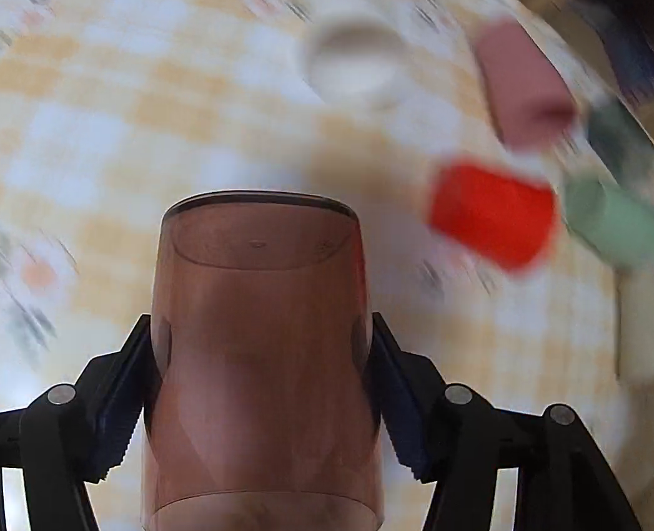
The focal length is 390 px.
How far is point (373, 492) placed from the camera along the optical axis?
0.089 meters

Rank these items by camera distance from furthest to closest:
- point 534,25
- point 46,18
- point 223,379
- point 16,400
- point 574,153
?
point 534,25
point 574,153
point 46,18
point 16,400
point 223,379

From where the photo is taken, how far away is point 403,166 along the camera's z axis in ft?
0.784

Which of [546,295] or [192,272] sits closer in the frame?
[192,272]

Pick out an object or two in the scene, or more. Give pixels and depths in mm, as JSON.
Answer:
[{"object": "pink cup", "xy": [523, 97], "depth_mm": 238}, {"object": "red cup", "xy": [489, 214], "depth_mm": 198}, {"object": "checked tablecloth", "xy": [61, 104], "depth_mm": 163}, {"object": "white cup", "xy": [352, 63], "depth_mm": 213}, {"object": "translucent brown cup", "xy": [264, 378], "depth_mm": 86}]

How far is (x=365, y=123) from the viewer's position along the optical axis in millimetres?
234

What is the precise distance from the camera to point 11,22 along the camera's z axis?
152 mm

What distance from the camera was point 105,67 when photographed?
17.6cm

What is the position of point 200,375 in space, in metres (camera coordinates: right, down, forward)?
(-0.029, 0.027, 0.085)

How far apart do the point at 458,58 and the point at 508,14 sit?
161 millimetres

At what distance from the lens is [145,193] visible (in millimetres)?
176

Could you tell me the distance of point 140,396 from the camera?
3.52 inches

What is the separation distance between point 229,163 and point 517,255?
0.572ft

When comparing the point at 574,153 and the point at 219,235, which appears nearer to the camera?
the point at 219,235

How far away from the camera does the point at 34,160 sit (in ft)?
0.505

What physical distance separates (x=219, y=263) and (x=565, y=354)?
0.308 metres

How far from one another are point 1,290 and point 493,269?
298mm

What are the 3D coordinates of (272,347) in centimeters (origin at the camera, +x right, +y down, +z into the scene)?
(-1.2, 1.9, 8.9)
